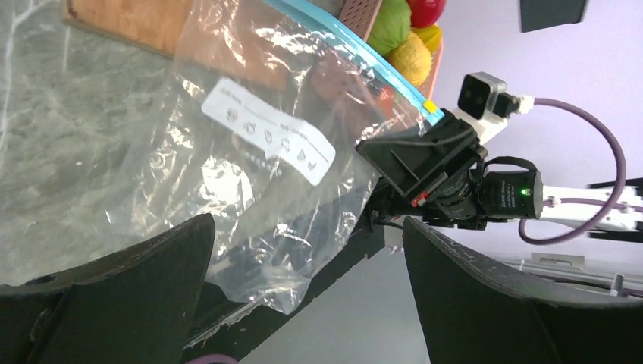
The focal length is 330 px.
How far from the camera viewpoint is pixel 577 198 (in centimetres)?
44.8

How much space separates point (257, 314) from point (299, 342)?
0.308 feet

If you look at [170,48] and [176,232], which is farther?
[170,48]

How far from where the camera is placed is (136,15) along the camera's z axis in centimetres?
26.9

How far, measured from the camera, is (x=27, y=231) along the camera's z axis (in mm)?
227

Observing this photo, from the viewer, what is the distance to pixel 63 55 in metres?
0.241

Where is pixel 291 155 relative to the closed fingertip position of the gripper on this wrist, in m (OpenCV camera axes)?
(-0.019, -0.043, 0.134)

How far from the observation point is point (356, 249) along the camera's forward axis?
0.543m

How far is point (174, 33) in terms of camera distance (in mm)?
293

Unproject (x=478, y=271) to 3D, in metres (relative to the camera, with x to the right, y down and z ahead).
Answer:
(0.041, 0.023, 0.085)

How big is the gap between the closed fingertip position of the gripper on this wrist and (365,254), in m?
0.440

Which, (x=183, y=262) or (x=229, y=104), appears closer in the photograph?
(x=183, y=262)

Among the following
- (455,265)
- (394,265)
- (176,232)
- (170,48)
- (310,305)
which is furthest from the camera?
(394,265)

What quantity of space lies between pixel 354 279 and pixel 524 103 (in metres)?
0.353

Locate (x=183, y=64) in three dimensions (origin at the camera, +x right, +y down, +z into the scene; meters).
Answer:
(-0.126, -0.110, 0.299)

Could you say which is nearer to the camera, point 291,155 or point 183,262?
point 183,262

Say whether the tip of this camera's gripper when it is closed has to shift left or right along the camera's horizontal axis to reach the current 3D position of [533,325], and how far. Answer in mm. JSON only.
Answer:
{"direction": "right", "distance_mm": 44}

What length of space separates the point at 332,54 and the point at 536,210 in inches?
10.79

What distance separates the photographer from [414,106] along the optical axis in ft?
1.082

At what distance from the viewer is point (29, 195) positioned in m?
0.227

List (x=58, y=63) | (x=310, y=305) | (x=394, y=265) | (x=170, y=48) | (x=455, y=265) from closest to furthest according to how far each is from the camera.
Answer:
(x=455, y=265)
(x=58, y=63)
(x=170, y=48)
(x=310, y=305)
(x=394, y=265)

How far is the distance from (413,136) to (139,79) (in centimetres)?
26.2

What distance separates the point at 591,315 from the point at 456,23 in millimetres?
842

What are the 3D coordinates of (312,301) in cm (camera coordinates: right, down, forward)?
(-1.2, 16.4, 45.7)

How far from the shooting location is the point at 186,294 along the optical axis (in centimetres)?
11.9

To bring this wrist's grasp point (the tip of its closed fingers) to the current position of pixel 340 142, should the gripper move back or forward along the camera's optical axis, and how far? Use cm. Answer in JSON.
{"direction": "forward", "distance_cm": 15.8}

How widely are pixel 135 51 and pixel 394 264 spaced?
549mm
